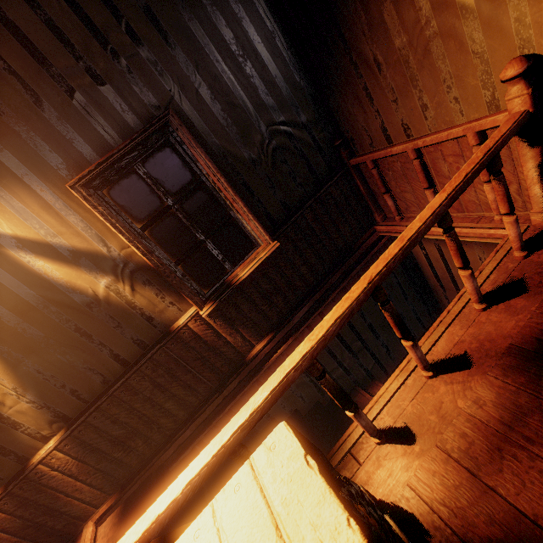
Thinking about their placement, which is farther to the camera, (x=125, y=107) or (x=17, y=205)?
(x=125, y=107)

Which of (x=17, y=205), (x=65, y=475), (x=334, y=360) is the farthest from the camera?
(x=334, y=360)

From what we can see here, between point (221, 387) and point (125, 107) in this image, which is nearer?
point (125, 107)

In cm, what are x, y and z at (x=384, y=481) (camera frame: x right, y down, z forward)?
(61, 113, 147)

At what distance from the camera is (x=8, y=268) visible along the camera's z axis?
6.85ft

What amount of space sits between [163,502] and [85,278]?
6.11 ft

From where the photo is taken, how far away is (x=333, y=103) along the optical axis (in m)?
2.81

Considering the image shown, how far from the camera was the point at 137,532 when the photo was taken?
1.10 metres

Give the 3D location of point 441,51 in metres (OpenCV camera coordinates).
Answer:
(1.15, -1.48, 1.83)

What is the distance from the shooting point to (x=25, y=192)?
2049 mm

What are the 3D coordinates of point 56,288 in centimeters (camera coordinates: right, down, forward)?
(-177, 14, 223)

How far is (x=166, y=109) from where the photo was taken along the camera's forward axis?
233 cm

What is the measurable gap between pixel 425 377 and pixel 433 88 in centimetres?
207

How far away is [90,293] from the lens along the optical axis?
7.67ft

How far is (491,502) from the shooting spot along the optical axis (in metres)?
1.18

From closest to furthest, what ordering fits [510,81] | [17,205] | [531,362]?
[531,362]
[510,81]
[17,205]

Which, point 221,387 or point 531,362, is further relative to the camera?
point 221,387

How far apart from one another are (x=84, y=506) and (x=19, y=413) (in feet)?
3.76

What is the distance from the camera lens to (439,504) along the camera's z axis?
4.18 ft

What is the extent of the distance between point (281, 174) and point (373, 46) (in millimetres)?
1252

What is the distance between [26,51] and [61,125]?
0.49 metres

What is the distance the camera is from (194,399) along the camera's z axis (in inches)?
112

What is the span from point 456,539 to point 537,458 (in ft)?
1.63
